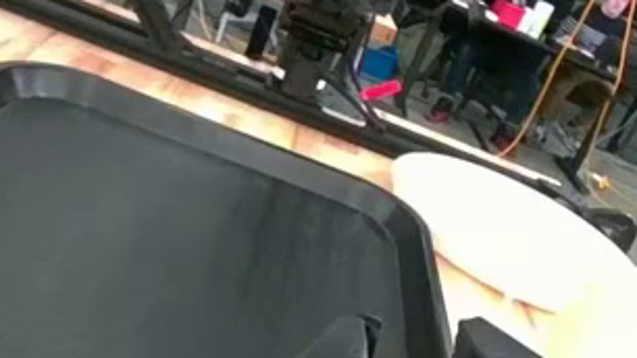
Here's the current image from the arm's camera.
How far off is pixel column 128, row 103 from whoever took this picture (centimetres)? 59.6 cm
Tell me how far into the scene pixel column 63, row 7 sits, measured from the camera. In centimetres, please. 74.5 cm
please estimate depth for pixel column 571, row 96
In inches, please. 164.0 in
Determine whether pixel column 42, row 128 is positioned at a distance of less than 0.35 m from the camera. Nope
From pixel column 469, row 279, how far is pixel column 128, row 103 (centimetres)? 32.7 cm
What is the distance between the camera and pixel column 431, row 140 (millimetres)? 819 mm
